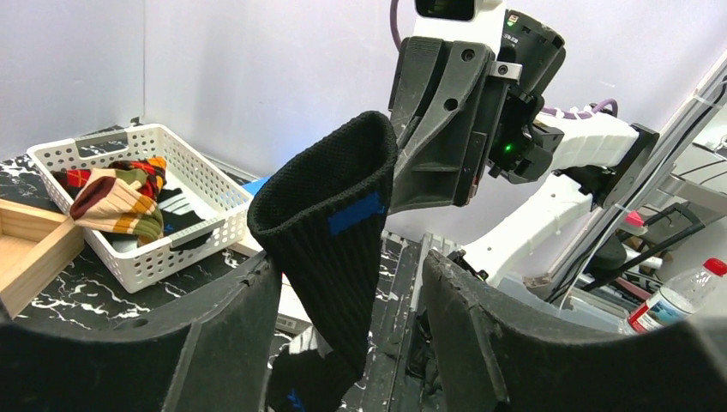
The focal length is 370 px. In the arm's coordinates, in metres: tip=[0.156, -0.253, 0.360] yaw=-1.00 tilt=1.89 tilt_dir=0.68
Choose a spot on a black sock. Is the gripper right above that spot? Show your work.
Black sock: pixel (346, 209)
Where the gripper would land: (350, 253)
Offset right in the image ≈ -0.009 m
Offset up in the image ≈ -0.011 m, after correcting for the viewing angle (in raw pixels, the point is above the landing spot)
Image right, in the arm's axes = (cos(yaw), sin(yaw)) = (cos(-1.00), sin(-1.00)) = (0.540, -0.841)
Image up, in the arm's axes = (-sin(yaw), cos(yaw)) = (0.841, 0.540)
Move = offset right × image right + offset up × image up = -0.009 × (0.540, -0.841) + (-0.011) × (0.841, 0.540) = (-0.014, 0.002) m
Goal = tip + move = (0.156, -0.253) + (-0.014, 0.002) = (0.142, -0.251) m
Length of the move = √((-0.014)² + 0.002²) = 0.014 m
Lined up (within 0.02 m)? 0.014 < 0.02, so yes
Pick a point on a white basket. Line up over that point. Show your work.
White basket: pixel (140, 266)
Where the gripper would land: (350, 253)
Offset right in the image ≈ -0.196 m
Offset up in the image ≈ 0.250 m, after correcting for the viewing angle (in raw pixels, the point is below the landing spot)
Image right, in the arm's axes = (cos(yaw), sin(yaw)) = (cos(-1.00), sin(-1.00)) = (0.540, -0.841)
Image up, in the arm's axes = (-sin(yaw), cos(yaw)) = (0.841, 0.540)
Move = offset right × image right + offset up × image up = -0.196 × (0.540, -0.841) + 0.250 × (0.841, 0.540) = (0.104, 0.300) m
Goal = tip + move = (0.156, -0.253) + (0.104, 0.300) = (0.260, 0.047) m
Length of the move = √(0.104² + 0.300²) = 0.318 m
Lined up before moving (within 0.02 m)? 0.318 ≥ 0.02, so no
